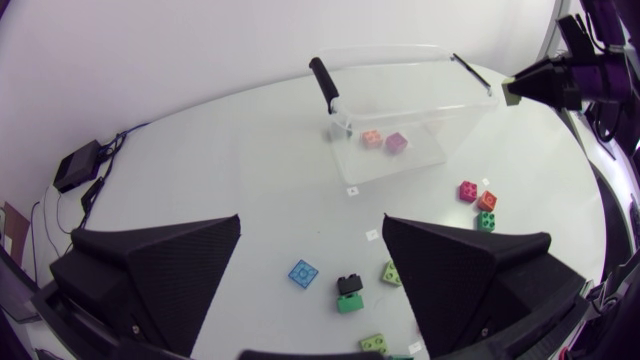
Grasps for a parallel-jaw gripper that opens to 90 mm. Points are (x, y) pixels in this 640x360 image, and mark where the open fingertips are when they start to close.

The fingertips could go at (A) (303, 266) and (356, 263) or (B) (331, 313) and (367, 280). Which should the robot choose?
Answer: B

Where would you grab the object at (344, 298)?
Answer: [[329, 295], [367, 292]]

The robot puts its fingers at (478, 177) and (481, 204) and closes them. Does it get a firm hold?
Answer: No

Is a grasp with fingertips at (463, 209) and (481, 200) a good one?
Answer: No

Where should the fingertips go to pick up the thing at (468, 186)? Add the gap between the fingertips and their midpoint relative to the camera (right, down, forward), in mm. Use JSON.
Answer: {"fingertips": [[469, 180], [469, 209]], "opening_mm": 68, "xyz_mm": [304, 59, 354]}

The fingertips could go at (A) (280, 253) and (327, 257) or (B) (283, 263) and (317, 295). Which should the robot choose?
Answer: B

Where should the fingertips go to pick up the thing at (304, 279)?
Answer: [[289, 264], [318, 285]]

